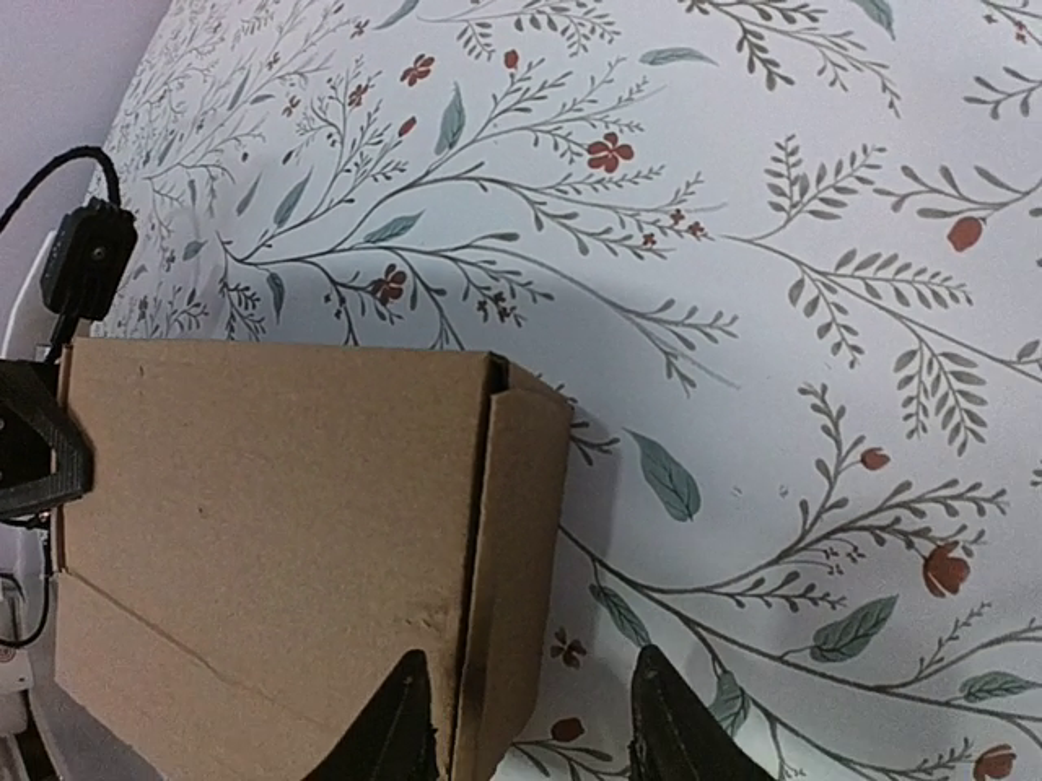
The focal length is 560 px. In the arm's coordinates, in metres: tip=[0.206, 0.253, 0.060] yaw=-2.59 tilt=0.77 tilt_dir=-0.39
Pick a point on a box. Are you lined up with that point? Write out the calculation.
Box: pixel (302, 516)
Spot straight below the gripper: (623, 615)
Gap right in the image ≈ -0.050 m
Gap up in the image ≈ 0.029 m
Image right, in the arm's axes = (cos(yaw), sin(yaw)) = (cos(-2.59), sin(-2.59)) = (-0.852, -0.524)
Image up, in the arm's axes = (-sin(yaw), cos(yaw)) = (0.524, -0.852)
Move = gap right × image right + gap up × image up = -0.050 × (-0.852, -0.524) + 0.029 × (0.524, -0.852) = (0.058, 0.001) m
Goal = tip + move = (0.206, 0.253) + (0.058, 0.001) = (0.264, 0.254) m
Length of the move = √(0.058² + 0.001²) = 0.058 m
Lined up (within 0.02 m)? 0.058 ≥ 0.02, so no
